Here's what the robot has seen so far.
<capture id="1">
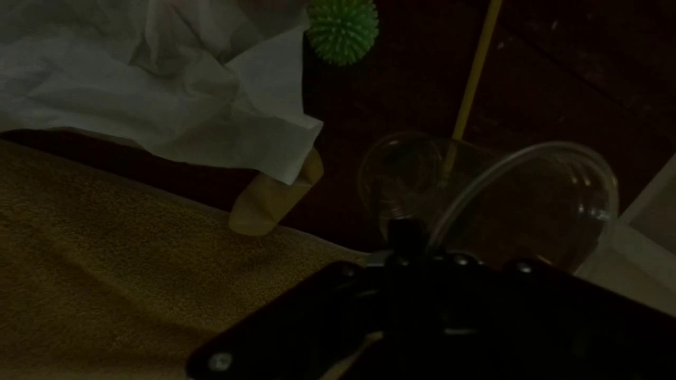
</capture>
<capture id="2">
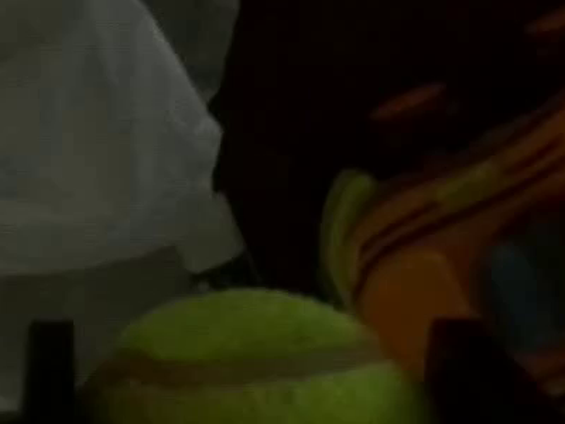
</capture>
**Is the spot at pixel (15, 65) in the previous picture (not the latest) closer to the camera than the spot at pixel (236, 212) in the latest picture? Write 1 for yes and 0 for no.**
1

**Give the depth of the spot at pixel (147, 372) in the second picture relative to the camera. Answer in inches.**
About 5.9 inches

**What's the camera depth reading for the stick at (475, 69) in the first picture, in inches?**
About 9.9 inches

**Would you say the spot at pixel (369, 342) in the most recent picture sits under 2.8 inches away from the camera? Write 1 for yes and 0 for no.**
0

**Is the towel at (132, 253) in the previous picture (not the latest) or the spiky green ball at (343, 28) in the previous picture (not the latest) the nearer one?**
The spiky green ball

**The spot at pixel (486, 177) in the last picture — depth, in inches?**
About 10.3 inches

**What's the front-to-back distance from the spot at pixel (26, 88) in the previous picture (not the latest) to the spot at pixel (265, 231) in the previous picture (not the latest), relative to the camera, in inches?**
About 2.5 inches

